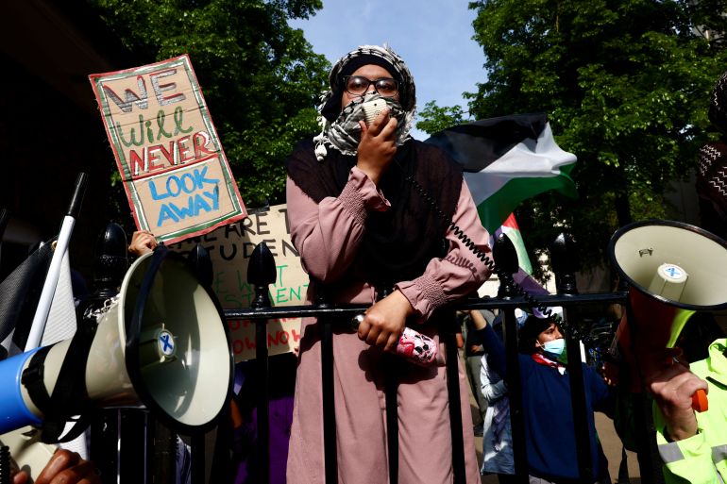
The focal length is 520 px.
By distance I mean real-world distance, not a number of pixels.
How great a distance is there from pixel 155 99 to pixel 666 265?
11.0ft

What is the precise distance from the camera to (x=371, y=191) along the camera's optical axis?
4.79ft

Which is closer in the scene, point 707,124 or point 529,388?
point 529,388

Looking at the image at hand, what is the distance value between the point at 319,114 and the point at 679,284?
1357mm

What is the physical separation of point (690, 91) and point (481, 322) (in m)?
11.1

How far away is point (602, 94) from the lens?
1145cm

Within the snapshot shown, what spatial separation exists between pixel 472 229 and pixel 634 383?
0.63 m

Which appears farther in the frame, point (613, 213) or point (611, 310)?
point (613, 213)

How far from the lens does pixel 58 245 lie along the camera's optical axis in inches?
54.6

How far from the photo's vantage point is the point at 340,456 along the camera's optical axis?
145 cm

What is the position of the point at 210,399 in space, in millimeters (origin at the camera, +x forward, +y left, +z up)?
(1163, 342, -351)

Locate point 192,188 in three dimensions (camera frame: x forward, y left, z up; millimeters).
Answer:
(3438, 1128, 354)

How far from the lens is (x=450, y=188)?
5.48 feet

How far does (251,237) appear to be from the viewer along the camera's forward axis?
148 inches

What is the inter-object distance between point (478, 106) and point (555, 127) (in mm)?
3287

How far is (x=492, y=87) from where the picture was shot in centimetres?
1490

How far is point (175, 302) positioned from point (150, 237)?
6.34 ft

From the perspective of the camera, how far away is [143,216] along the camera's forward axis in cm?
330

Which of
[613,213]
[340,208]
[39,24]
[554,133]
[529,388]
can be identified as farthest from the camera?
[613,213]

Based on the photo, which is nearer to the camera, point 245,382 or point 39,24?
point 245,382

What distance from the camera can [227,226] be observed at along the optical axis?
12.4 ft

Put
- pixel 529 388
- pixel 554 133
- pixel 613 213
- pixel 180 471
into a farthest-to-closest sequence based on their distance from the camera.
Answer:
pixel 613 213
pixel 554 133
pixel 529 388
pixel 180 471

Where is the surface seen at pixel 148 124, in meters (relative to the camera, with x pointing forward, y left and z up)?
(3.53, 1.45, 0.80)
